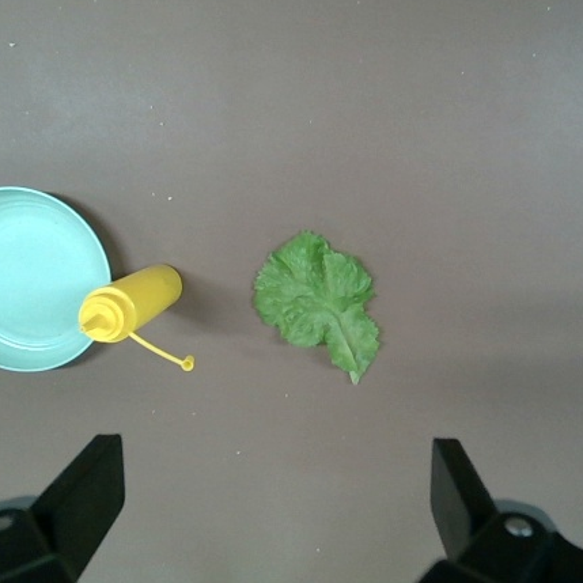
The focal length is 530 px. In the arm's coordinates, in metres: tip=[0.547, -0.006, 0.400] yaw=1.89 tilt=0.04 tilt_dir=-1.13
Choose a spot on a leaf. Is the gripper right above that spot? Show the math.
Leaf: at (311, 290)
Where the gripper would land: (318, 271)
Gap right in the image: about -0.008 m
Gap up in the image: about -0.020 m
Image right, in the arm's axes = (cos(yaw), sin(yaw)) = (cos(1.89), sin(1.89)) = (-0.314, 0.949)
Image up, in the arm's axes = (-sin(yaw), cos(yaw)) = (-0.949, -0.314)
Move = gap right * image right + gap up * image up = -0.008 * (-0.314, 0.949) + (-0.020) * (-0.949, -0.314) = (0.021, -0.001) m
New position = tip + move = (0.547, -0.006) + (0.021, -0.001) = (0.568, -0.007) m
Distance to move = sqrt(0.021^2 + (-0.001)^2) = 0.021 m
Lined up (within 0.02 m)? 0.021 >= 0.02, so no
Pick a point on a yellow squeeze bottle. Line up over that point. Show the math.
Yellow squeeze bottle: at (118, 307)
Where the gripper would land: (318, 271)
Gap right in the image: about -0.155 m
Gap up in the image: about -0.008 m
Image right, in the arm's axes = (cos(yaw), sin(yaw)) = (cos(1.89), sin(1.89)) = (-0.314, 0.949)
Image up, in the arm's axes = (-sin(yaw), cos(yaw)) = (-0.949, -0.314)
Move = gap right * image right + gap up * image up = -0.155 * (-0.314, 0.949) + (-0.008) * (-0.949, -0.314) = (0.056, -0.145) m
New position = tip + move = (0.547, -0.006) + (0.056, -0.145) = (0.603, -0.151) m
Distance to move = sqrt(0.056^2 + (-0.145)^2) = 0.155 m
Lined up already (within 0.02 m)? 0.155 >= 0.02, so no
